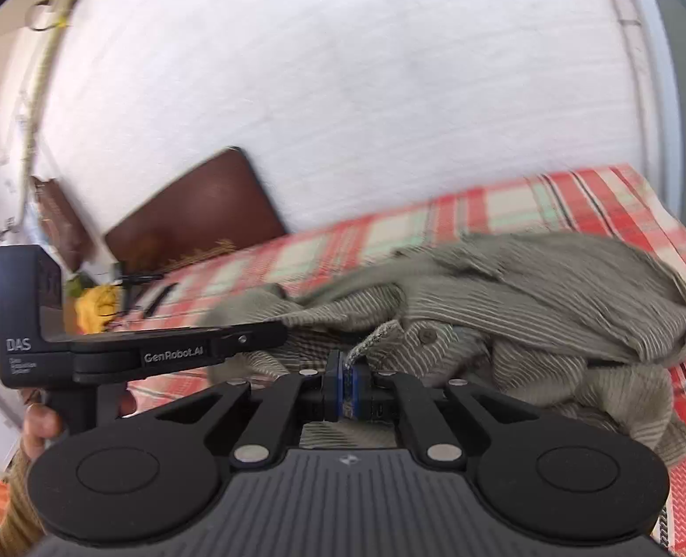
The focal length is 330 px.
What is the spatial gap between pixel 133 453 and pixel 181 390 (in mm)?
473

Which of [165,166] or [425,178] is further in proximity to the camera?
[165,166]

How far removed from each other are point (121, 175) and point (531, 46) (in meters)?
1.073

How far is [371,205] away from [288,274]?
0.720 feet

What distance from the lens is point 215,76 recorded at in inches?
21.59

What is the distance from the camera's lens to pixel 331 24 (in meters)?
0.437

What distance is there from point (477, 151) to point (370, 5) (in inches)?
12.44

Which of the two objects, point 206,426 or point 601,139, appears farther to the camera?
point 601,139

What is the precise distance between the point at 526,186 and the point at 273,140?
0.482m

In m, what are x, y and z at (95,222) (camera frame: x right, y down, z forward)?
(-0.968, -0.221, 1.005)

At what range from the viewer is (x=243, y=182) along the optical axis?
26.98 inches

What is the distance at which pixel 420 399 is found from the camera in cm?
8.0

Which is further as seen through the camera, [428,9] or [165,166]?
[165,166]

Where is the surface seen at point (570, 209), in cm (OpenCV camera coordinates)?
(30.6, -9.4, 36.1)

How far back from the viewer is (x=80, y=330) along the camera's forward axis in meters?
1.078

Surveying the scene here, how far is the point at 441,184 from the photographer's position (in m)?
0.575

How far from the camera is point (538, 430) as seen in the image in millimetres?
57

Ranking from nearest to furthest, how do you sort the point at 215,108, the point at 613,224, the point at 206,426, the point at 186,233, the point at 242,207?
the point at 206,426 < the point at 613,224 < the point at 215,108 < the point at 242,207 < the point at 186,233

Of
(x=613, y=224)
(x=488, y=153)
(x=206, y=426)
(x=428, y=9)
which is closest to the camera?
(x=206, y=426)

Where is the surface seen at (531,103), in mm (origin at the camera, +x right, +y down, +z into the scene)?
(310, -292, 423)

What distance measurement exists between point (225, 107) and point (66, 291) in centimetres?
134.6

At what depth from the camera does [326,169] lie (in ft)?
2.059

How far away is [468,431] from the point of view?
0.068 m
